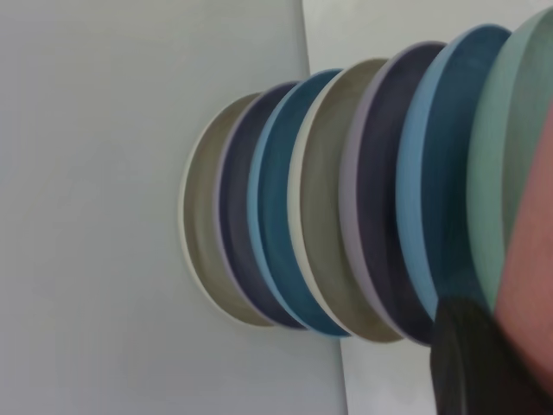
(1) Work out how far point (x=36, y=213) is from the camera's viewpoint. Use millimetres. Leave out the unit.
Solution: 332
(2) What depth would a depth sensor at the camera report for point (x=478, y=286), in millimetres? Leave out the unit.
Solution: 309
(3) Which is further into the scene, point (x=258, y=304) or point (x=233, y=67)?
Solution: point (x=233, y=67)
(4) Which is nearest the camera out of point (x=257, y=252) and point (x=164, y=19)?
Solution: point (x=257, y=252)
(5) what depth is point (x=7, y=194) at
Use millimetres. Leave out the unit.
Solution: 321
